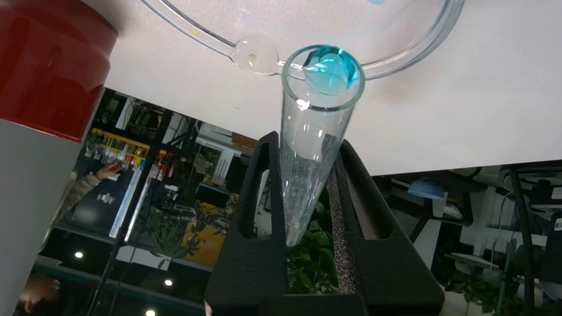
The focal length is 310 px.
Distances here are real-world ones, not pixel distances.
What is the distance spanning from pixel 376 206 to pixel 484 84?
11.0 cm

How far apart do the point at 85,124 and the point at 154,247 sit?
3.61m

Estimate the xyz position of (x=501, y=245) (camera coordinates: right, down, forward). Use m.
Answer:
(1.857, 0.739, 2.643)

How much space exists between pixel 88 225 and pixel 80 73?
4.17m

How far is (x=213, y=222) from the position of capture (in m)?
2.80

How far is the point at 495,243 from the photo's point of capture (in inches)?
105.67

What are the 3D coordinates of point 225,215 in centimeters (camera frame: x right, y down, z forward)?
(-50.0, 51.9, 284.3)

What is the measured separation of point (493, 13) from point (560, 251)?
0.23m

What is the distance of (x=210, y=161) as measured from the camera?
288.6cm

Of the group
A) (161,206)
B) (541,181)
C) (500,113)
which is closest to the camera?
(500,113)

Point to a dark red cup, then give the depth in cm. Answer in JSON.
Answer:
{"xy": [33, 59], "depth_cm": 18.8}

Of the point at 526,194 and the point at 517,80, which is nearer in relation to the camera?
the point at 517,80

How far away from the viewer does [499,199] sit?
8.895 ft

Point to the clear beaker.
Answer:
[406, 54]

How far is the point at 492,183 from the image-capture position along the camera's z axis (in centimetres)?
246.4

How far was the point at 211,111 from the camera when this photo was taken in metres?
0.41

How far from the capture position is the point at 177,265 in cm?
368.5

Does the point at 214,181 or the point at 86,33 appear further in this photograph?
the point at 214,181

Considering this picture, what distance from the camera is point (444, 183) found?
1814mm
